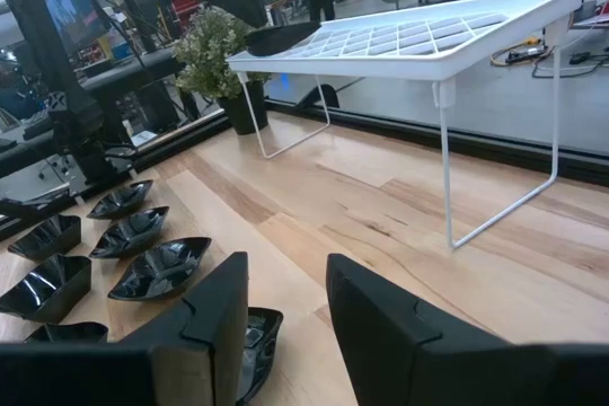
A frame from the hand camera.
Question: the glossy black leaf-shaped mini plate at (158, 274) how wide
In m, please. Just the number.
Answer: 0.089

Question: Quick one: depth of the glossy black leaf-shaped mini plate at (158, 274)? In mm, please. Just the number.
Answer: 356

